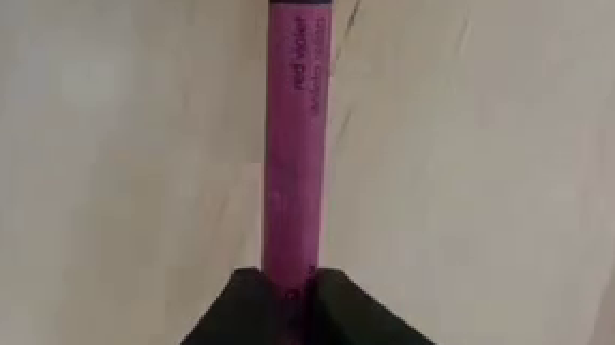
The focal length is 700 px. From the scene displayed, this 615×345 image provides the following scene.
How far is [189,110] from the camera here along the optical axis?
185mm

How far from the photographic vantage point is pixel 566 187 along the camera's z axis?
0.215 m

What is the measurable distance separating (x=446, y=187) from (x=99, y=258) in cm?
9.9

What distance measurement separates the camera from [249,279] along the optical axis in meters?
0.100

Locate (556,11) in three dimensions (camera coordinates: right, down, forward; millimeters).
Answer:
(72, -47, 214)

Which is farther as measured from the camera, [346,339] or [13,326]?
[13,326]

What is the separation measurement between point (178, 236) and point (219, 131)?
30mm

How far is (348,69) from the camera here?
0.197 m

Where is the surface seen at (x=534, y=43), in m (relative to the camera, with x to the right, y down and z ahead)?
(0.066, -0.038, 0.212)

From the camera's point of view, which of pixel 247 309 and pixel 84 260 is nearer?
pixel 247 309

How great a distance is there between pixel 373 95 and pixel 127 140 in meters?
0.070

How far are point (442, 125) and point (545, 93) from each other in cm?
3.4

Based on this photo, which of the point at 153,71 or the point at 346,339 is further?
the point at 153,71

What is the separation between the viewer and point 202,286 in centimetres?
18.6

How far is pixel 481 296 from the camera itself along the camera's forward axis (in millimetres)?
208

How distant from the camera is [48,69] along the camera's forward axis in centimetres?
17.4

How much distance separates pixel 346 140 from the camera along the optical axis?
19.7 cm

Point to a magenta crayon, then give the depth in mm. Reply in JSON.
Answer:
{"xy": [296, 127], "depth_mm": 92}
